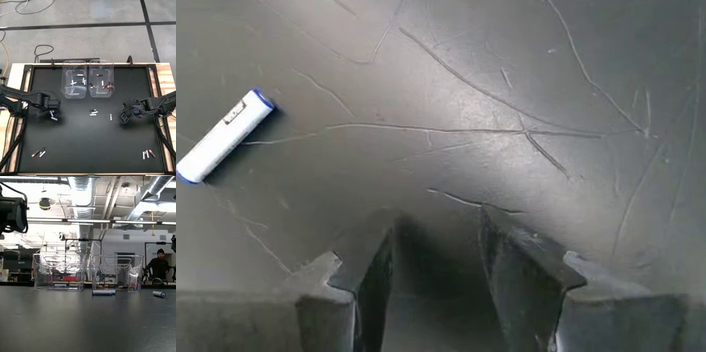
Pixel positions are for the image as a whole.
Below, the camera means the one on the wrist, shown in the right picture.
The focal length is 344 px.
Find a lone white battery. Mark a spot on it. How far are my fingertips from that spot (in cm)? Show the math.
Where the fingertips would meet: pixel (434, 223), depth ≈ 10.9 cm
Lone white battery: pixel (223, 136), depth ≈ 12.6 cm
Forward = object depth - fingertip depth = 12.6 - 10.9 = 1.7 cm
Right of the fingertips ≈ -7.6 cm
Down from the fingertips ≈ -2.9 cm
Straight-line distance = √(forward² + right² + down²) = √(1.7² + (-7.6)² + (-2.9)²) = 8.3 cm
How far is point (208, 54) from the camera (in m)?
0.144
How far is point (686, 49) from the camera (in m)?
0.110
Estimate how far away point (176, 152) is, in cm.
14.1
